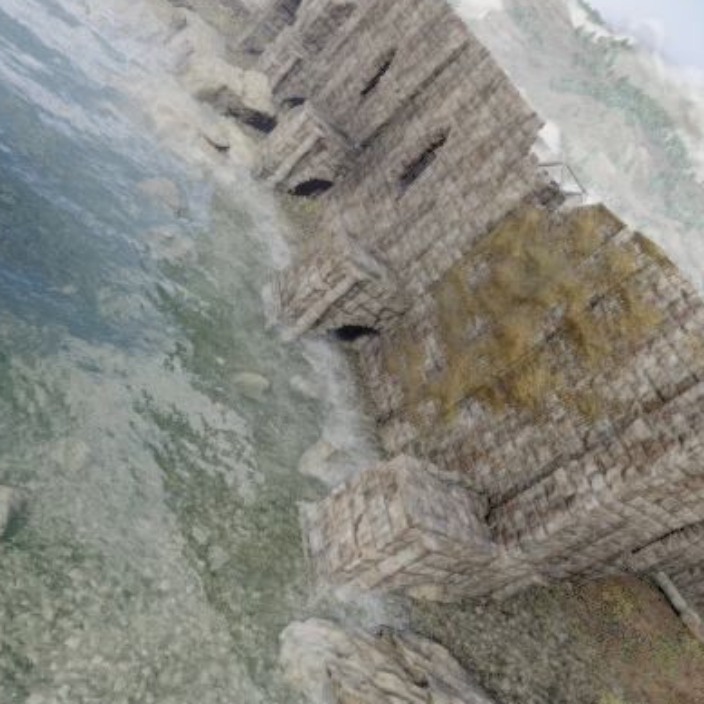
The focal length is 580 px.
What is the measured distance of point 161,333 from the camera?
16.5 meters

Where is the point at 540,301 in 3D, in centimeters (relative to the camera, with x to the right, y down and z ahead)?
(530, -140, 1573)

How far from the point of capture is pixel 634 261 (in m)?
14.1

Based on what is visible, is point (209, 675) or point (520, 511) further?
point (520, 511)

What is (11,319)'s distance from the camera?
13696 millimetres

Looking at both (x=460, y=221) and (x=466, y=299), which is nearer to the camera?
(x=466, y=299)

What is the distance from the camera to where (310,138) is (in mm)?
25508

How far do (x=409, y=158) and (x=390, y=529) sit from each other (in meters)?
17.1

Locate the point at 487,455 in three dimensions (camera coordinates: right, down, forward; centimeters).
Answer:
(374, 282, 1528)

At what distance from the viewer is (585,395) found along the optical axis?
13.9 meters

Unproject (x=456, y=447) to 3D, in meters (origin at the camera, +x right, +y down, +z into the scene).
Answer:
(3.05, 2.75, 16.11)

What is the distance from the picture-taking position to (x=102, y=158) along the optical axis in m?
20.8

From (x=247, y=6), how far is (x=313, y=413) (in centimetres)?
3891

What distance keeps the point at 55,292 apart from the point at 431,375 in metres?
10.3

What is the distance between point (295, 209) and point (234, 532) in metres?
17.3

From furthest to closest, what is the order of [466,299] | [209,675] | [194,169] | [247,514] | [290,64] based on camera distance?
[290,64] > [194,169] > [466,299] > [247,514] > [209,675]

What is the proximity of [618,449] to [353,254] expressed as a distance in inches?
388

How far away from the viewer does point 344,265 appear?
18.3 m

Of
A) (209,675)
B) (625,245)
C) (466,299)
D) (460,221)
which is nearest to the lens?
(209,675)

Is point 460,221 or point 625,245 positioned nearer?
point 625,245

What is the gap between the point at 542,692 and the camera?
13.4 meters

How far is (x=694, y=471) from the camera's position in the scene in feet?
39.4

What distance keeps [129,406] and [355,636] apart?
23.7 feet
